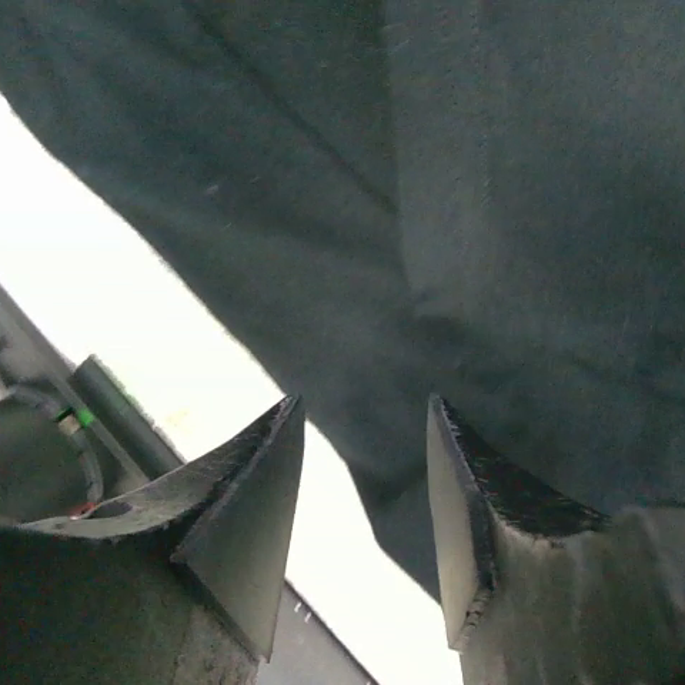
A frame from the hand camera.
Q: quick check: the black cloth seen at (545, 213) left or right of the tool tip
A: right
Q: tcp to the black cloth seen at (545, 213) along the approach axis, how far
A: about 1.5 in
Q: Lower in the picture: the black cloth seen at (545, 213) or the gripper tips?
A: the gripper tips
